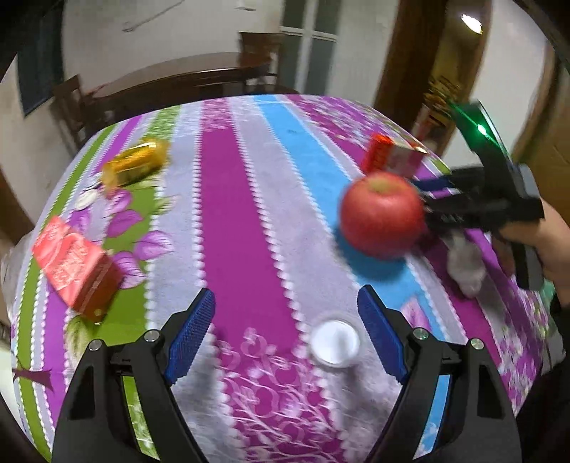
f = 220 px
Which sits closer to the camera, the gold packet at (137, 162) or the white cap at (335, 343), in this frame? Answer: white cap
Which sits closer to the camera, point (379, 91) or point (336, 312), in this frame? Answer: point (336, 312)
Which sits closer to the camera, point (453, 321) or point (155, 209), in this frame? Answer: point (453, 321)
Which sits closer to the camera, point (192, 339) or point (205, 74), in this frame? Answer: point (192, 339)
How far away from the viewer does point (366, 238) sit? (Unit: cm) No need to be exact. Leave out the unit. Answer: 15
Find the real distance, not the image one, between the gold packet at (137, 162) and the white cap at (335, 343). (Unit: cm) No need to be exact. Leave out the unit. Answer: 28
